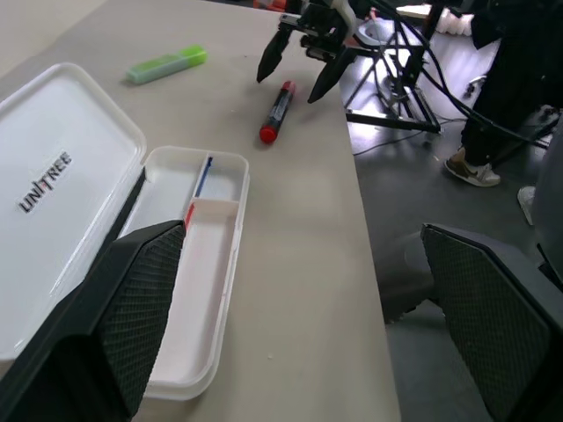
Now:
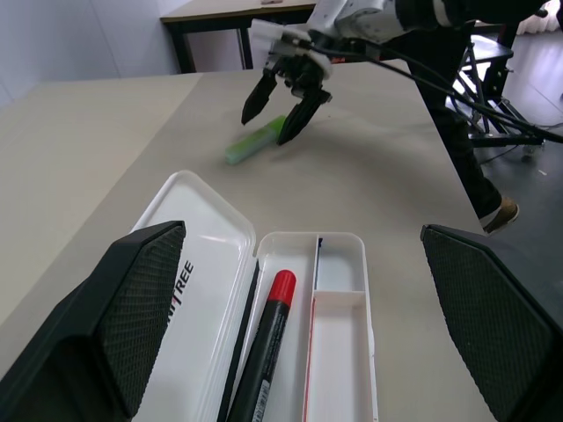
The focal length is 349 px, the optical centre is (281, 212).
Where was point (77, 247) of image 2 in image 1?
out of view
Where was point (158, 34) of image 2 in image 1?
out of view
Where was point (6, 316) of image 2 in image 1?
out of view
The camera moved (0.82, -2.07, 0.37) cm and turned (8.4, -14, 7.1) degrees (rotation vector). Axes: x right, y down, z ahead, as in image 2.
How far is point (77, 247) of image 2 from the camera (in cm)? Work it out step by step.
Match in image 1: out of view, so can't triangulate
Depth by eye: about 37.1 cm
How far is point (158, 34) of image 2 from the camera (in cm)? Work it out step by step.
Match in image 1: out of view, so can't triangulate
Depth by eye: about 112.3 cm
